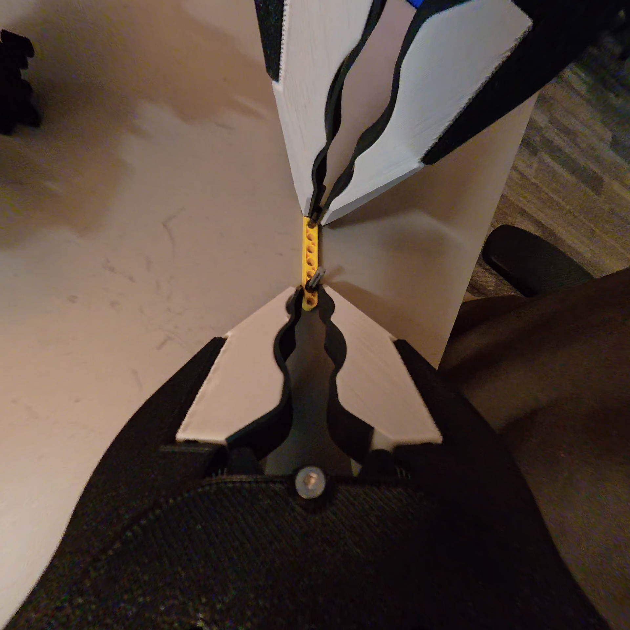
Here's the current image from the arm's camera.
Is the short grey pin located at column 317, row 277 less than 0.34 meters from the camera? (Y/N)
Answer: Y.
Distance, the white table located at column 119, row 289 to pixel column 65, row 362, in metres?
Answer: Around 0.039 meters.
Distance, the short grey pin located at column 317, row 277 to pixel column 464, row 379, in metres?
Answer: Around 0.123 meters.
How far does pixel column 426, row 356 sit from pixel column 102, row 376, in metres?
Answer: Around 0.175 meters.
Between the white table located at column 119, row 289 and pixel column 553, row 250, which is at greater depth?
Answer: Pixel column 553, row 250.
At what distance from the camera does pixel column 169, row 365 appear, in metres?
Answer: Around 0.129 meters.
